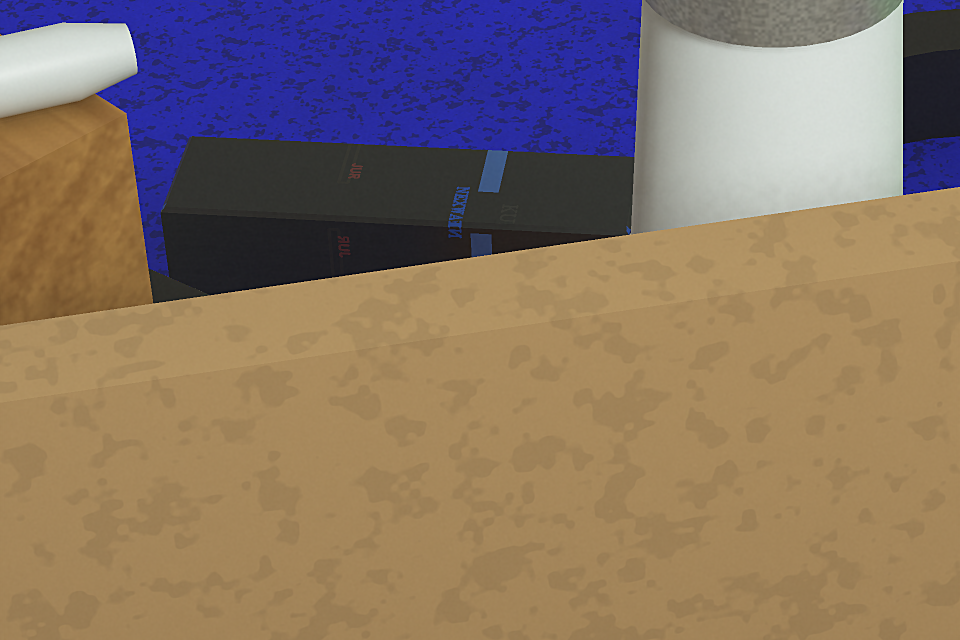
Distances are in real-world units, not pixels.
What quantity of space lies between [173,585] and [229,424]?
19mm

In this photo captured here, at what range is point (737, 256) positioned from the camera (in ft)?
0.857

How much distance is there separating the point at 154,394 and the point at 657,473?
0.049 metres

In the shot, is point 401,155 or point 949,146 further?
point 949,146

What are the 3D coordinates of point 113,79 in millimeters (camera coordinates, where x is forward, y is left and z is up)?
(328, 42, 27)

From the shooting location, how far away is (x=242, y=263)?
53.9 centimetres

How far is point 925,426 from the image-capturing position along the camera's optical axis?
27.1cm

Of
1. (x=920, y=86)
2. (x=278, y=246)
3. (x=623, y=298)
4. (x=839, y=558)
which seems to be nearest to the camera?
(x=623, y=298)

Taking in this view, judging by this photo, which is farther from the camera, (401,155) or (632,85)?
(632,85)

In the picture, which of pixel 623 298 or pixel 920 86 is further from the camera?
pixel 920 86

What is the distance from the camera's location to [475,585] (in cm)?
27.3

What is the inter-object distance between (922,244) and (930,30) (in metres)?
0.402

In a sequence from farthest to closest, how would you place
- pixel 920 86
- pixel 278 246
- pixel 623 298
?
pixel 920 86
pixel 278 246
pixel 623 298

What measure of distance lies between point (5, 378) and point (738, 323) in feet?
0.215

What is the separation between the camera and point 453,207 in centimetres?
53.0

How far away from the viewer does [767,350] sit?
0.261 meters

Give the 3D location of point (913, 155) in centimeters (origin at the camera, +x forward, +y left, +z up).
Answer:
(65.7, -9.9, 3.8)

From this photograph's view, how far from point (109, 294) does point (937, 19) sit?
0.357m

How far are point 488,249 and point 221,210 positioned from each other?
5.0cm

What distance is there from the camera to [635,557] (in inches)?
10.80

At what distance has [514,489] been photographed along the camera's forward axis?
0.873ft

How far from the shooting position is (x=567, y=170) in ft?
1.763

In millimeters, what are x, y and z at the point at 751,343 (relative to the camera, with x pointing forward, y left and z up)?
(261, -25, -2)
